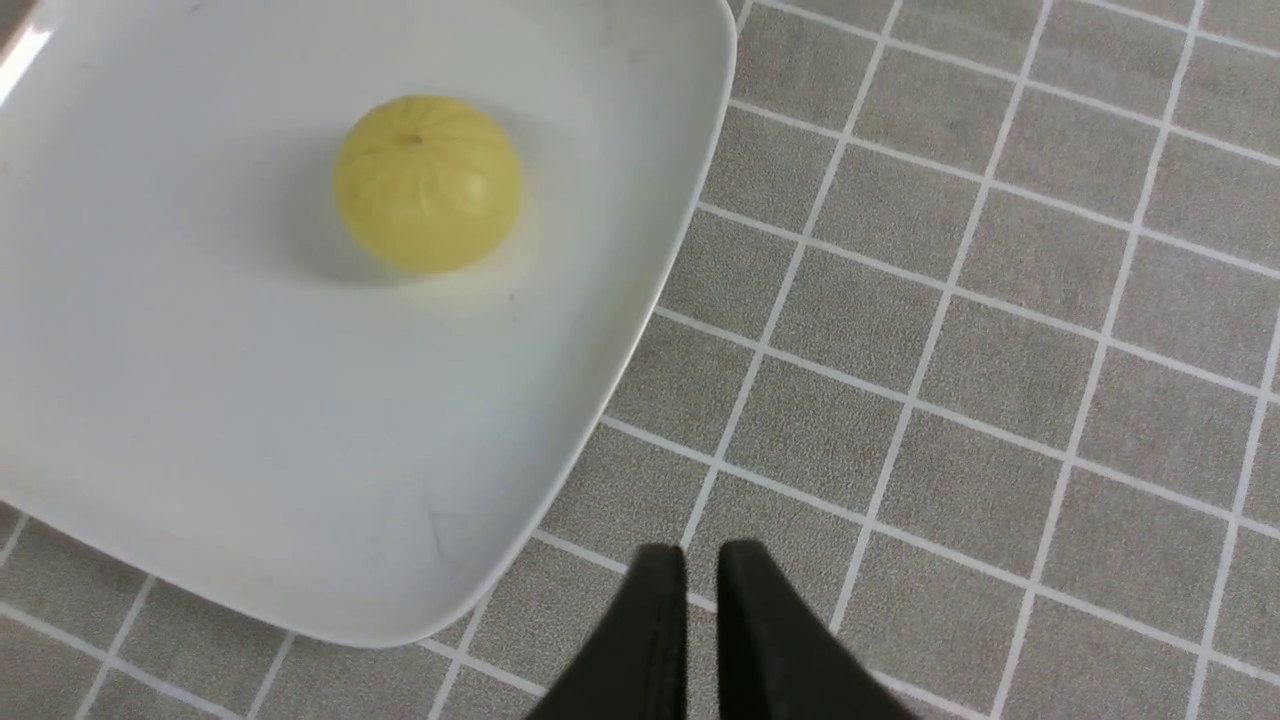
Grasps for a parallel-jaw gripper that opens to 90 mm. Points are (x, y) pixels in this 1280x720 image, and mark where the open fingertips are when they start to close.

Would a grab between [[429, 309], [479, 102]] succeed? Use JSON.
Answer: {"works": true}

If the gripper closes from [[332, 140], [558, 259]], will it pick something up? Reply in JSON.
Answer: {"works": true}

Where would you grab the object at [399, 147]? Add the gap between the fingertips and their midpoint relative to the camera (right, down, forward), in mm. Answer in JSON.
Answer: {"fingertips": [[325, 259], [546, 146]], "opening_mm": 77, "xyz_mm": [-69, -55, 284]}

